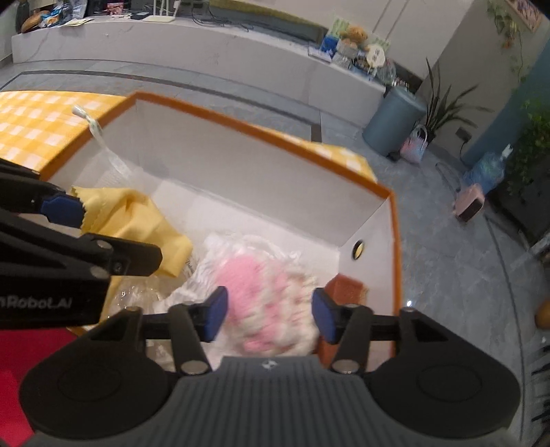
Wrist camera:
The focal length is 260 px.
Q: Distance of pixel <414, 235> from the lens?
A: 105.4 cm
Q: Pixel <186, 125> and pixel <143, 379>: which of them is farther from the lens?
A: pixel <186, 125>
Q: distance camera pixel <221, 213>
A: 28.8 cm
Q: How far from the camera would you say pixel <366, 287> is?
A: 20.6 cm
